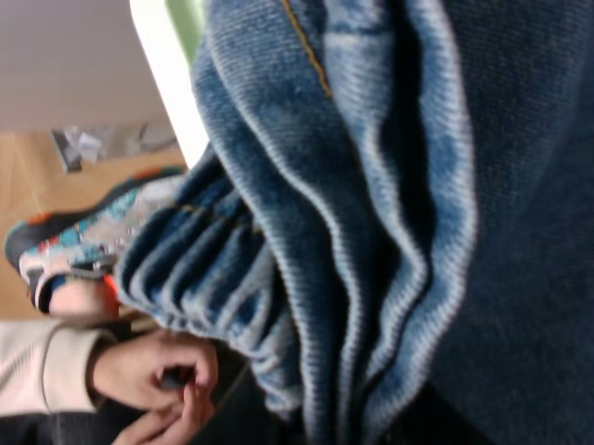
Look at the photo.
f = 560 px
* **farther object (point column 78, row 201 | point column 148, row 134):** point column 78, row 201
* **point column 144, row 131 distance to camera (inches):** 41.4
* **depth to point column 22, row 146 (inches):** 62.0
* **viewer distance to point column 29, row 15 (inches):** 15.4
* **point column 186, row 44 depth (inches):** 11.4
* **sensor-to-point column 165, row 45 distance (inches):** 12.0
